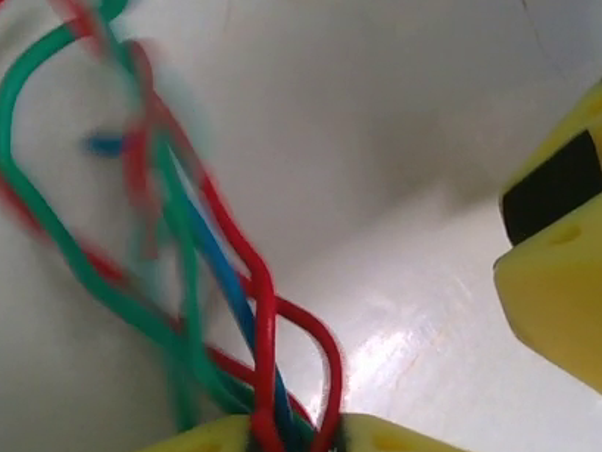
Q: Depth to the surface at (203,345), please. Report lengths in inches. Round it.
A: 4 inches
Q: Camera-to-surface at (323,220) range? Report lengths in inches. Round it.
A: 5 inches
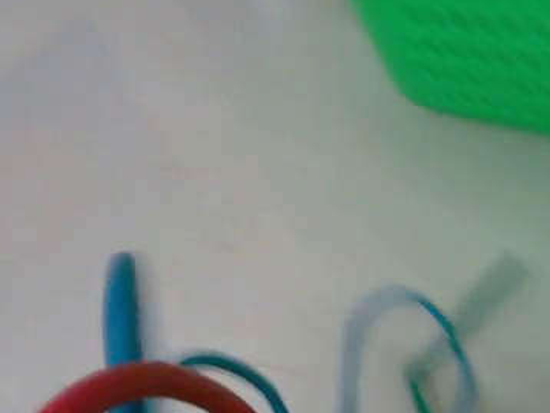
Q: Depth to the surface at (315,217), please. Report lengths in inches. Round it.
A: 8 inches
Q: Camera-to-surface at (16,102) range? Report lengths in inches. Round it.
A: 13 inches
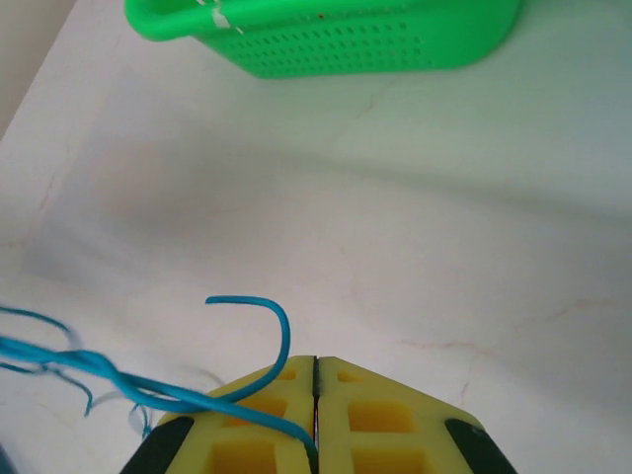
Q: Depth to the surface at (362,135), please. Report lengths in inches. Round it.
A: 10 inches
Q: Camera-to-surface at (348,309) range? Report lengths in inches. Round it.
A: 9 inches
